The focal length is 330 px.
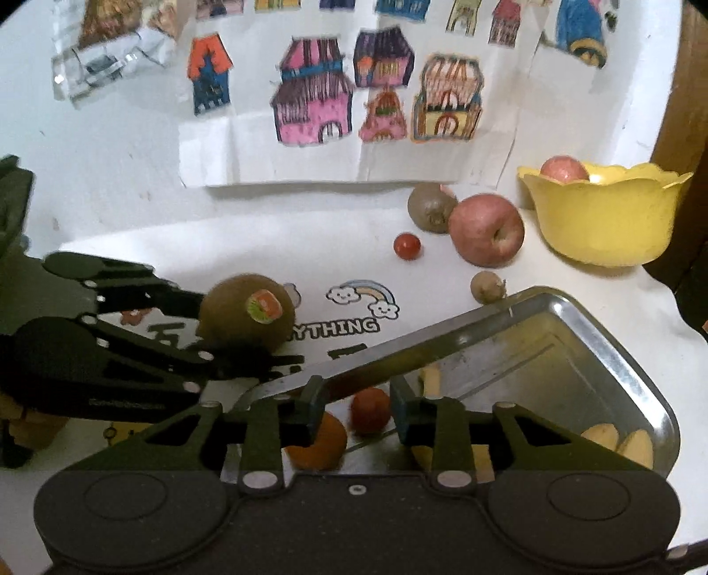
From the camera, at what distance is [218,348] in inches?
6.76

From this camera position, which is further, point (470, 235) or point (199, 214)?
point (199, 214)

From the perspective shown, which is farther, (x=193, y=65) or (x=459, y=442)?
(x=193, y=65)

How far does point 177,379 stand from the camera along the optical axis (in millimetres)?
122

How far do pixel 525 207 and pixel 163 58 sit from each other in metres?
0.475

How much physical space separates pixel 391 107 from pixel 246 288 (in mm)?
231

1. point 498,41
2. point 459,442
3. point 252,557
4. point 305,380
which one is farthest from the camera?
point 498,41

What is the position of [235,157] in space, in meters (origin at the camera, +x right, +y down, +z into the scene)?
(-0.120, -0.147, 0.291)

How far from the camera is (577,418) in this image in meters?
0.193

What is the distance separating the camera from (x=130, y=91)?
214 mm

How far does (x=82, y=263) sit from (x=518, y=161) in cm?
46.2

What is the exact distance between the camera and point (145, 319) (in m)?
0.232

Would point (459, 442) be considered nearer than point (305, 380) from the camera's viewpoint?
Yes

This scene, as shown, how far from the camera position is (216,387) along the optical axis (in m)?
0.200

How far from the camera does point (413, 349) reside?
217 millimetres

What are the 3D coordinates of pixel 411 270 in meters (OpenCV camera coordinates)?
(0.049, -0.031, 0.294)

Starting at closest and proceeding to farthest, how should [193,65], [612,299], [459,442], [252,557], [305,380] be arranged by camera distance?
[252,557] → [459,442] → [305,380] → [193,65] → [612,299]

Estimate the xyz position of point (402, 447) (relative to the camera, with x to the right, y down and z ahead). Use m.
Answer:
(0.027, 0.084, 0.182)

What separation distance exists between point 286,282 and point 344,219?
11.1cm

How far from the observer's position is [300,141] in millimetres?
297

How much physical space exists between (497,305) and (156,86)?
37.0cm

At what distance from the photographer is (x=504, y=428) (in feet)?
0.245

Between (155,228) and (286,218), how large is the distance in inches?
6.01
